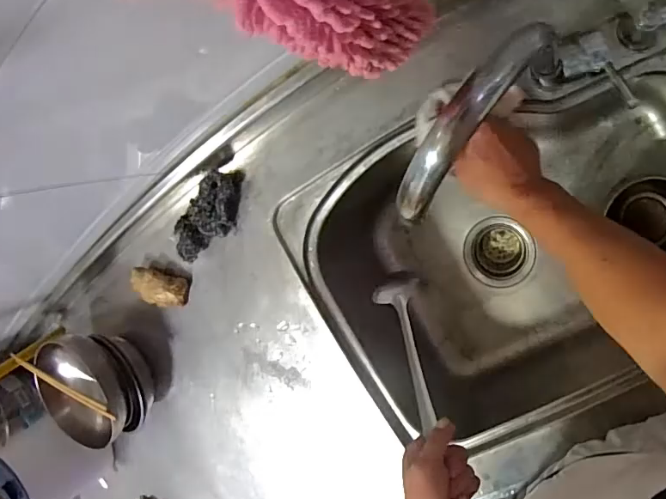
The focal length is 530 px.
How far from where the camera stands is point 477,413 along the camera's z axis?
0.803 m

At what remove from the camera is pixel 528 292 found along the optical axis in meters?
0.760

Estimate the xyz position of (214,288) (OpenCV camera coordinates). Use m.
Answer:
(-0.167, 0.051, 0.725)

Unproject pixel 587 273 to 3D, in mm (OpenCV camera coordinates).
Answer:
(196, 18, 376)

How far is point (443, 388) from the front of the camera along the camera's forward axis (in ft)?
2.690

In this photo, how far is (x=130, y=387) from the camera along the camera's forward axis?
73.7 centimetres

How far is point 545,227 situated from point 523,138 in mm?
136

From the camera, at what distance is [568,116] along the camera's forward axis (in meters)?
0.690

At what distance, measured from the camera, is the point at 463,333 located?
0.802 meters

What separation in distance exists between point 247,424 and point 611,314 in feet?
1.814

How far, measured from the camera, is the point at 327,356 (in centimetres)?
67.3

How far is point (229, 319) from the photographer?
723mm

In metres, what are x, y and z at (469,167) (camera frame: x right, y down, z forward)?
(0.130, -0.079, 0.495)

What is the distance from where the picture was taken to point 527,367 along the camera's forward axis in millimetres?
768
